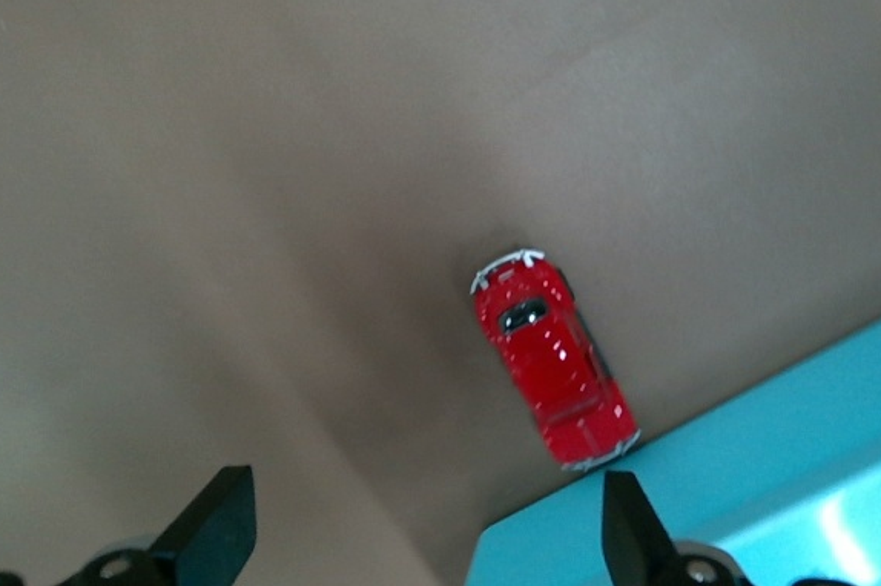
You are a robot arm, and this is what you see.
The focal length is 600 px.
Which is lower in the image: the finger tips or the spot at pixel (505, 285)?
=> the finger tips
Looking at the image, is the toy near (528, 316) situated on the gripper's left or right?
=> right
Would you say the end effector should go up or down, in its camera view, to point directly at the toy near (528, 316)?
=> up
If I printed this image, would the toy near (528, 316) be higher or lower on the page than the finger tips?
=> higher
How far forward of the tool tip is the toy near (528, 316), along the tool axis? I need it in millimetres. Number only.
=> 113
